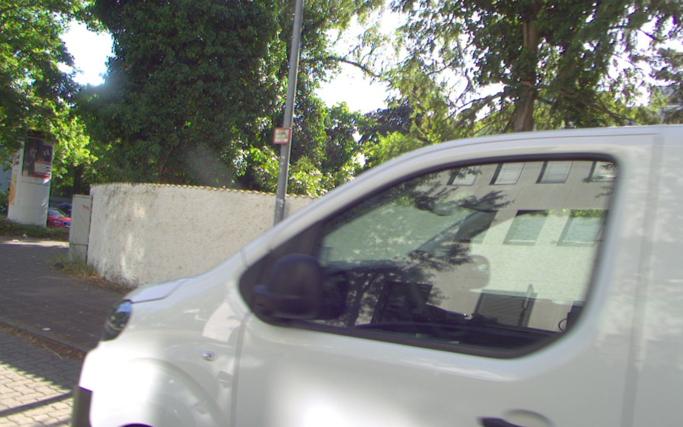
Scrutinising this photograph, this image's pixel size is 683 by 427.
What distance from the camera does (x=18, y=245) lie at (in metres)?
14.8

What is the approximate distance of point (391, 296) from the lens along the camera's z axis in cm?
208

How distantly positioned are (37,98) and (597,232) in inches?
985

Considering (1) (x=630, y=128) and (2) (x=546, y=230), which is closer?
(1) (x=630, y=128)

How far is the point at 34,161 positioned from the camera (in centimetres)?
2160

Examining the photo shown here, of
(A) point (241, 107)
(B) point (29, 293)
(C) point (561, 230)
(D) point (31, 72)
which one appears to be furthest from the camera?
(D) point (31, 72)

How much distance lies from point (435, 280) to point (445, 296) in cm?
8

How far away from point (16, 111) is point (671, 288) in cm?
2031

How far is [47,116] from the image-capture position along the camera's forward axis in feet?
61.5

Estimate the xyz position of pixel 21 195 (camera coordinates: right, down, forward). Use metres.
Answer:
(-12.53, -0.64, 21.39)

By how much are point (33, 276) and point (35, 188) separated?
14.1 meters

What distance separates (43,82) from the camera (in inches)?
764

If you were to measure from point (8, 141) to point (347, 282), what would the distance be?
19.3 meters

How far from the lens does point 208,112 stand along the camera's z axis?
11795 millimetres

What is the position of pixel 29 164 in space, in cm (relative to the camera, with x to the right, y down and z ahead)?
(-1222, -182, 2147)

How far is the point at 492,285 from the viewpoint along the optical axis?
5.32ft

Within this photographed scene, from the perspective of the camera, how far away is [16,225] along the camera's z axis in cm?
1776

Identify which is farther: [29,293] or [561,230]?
[29,293]

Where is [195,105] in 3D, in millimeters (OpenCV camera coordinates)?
(-3498, -2475, 13241)

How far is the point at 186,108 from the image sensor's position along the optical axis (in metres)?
11.8

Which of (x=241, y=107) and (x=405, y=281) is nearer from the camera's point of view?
(x=405, y=281)

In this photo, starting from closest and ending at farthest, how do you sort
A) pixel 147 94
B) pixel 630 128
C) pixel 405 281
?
pixel 630 128
pixel 405 281
pixel 147 94

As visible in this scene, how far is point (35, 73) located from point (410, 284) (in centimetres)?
2377
